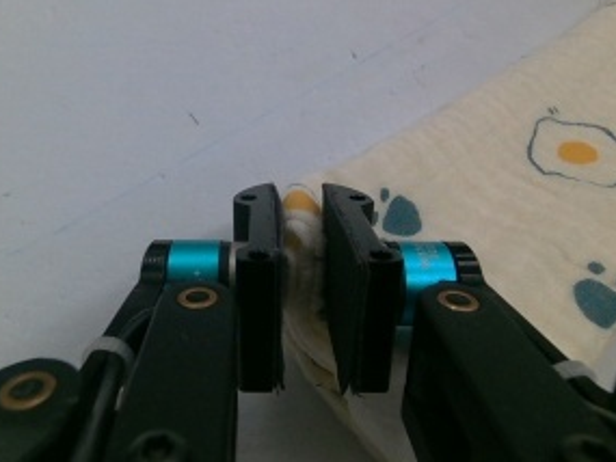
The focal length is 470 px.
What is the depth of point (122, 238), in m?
0.129
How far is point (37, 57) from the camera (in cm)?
16.4
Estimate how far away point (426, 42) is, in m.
0.180
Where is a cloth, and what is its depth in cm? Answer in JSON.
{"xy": [554, 171], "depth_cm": 12.2}
